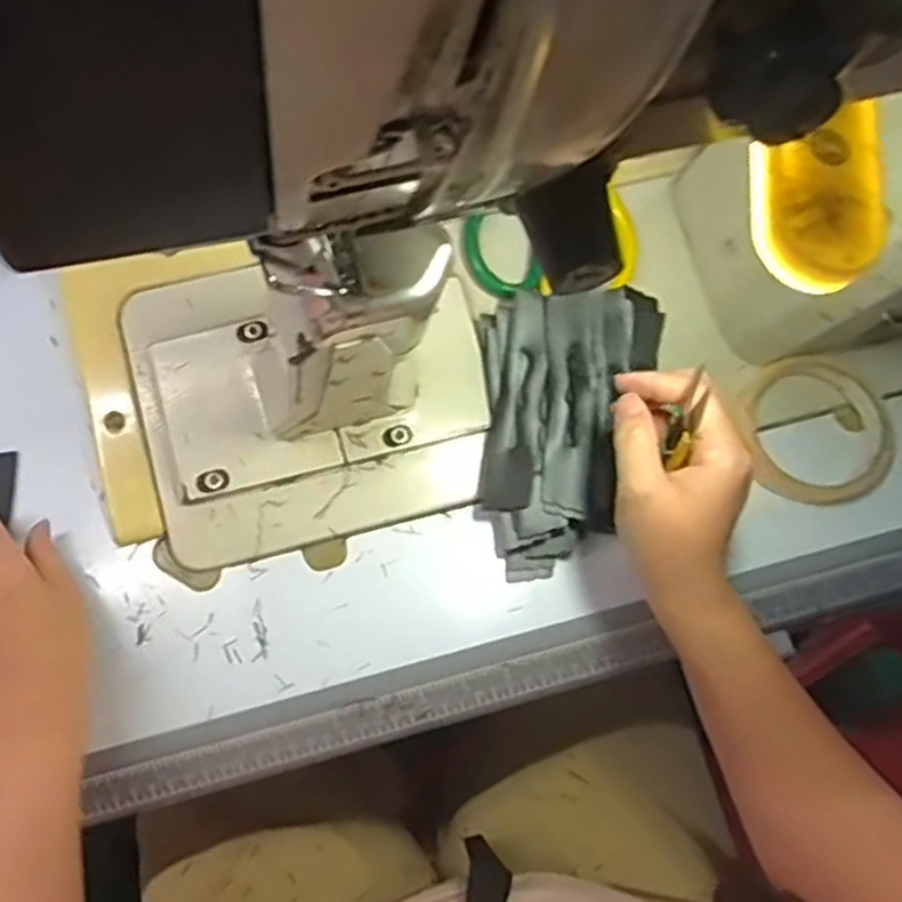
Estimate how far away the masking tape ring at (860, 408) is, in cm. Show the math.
Edges: (739, 427), (894, 427)
Real size ≈ 9.4 cm
Size in pixels = 894 − 739 = 155 px
Focal length ≈ 810 px
Distance from the camera = focal length × real size / size in pixels = 810 × 9.4 / 155 = 49.1 cm
